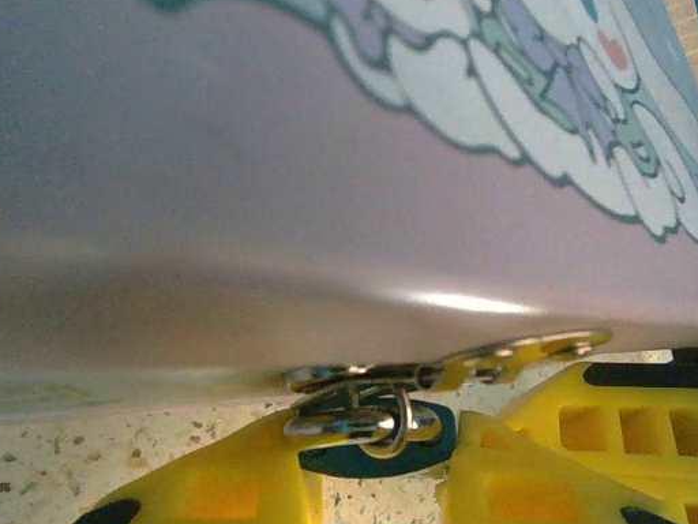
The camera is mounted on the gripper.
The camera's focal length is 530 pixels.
point (393, 445)/point (379, 497) farther from lens	point (379, 497)
proximity winner point (640, 401) vs point (589, 175)	point (589, 175)
estimated depth of point (566, 217)	5.5 centimetres
depth at point (655, 183)	7.5 centimetres
camera depth of point (398, 407)	6.9 centimetres
distance from point (655, 183) to point (398, 407)	4.9 centimetres
